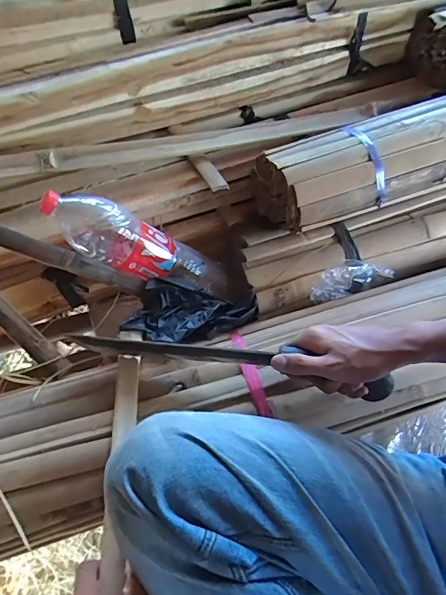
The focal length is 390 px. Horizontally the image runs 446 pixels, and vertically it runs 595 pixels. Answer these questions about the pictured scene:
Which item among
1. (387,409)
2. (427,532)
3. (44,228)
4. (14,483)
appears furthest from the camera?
(44,228)

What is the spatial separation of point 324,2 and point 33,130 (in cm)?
51.1

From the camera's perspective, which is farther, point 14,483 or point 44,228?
point 44,228

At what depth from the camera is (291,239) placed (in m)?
0.63

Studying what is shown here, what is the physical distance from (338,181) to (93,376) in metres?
0.44

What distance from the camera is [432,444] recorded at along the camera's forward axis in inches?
22.56

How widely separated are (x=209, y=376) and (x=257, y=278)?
6.96 inches

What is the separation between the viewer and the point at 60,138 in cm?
63.4

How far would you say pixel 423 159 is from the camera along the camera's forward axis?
0.59 meters

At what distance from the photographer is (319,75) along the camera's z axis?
747 millimetres

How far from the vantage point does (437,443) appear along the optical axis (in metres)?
0.57

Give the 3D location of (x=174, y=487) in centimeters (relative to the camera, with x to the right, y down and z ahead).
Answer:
(-4.2, 16.3, 33.6)

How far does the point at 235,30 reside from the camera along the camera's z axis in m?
0.65

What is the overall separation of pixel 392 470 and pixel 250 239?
1.255ft

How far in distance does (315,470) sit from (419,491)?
0.12 meters

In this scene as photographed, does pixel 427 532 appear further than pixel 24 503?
No

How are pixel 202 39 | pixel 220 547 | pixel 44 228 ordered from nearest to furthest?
pixel 220 547
pixel 44 228
pixel 202 39

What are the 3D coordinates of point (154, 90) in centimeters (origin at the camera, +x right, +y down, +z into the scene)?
(-11.2, -33.9, 64.1)

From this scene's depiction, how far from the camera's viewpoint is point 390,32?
2.388ft

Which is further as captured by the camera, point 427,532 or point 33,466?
point 33,466

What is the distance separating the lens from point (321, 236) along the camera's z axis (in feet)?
2.06

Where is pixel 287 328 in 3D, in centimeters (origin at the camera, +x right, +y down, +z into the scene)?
(9.0, 4.3, 54.5)

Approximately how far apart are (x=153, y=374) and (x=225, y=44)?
1.753 feet
